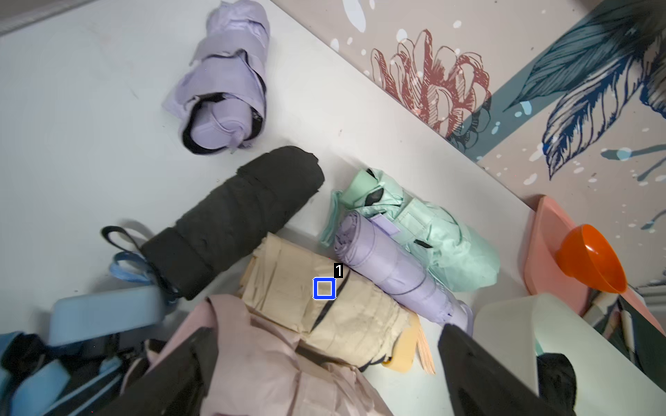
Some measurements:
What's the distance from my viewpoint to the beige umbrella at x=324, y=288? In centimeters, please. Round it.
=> 19
